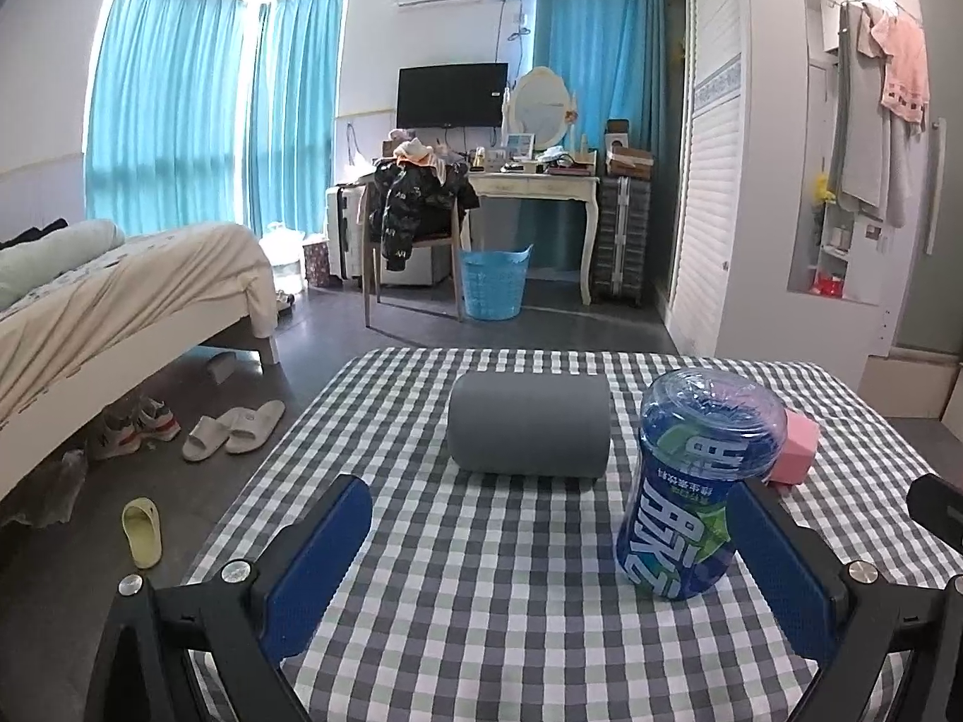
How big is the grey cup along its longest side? 0.102 m
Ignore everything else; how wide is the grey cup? 0.068 m
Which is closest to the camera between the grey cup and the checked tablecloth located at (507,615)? the checked tablecloth
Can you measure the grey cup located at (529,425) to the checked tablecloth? 0.114 m
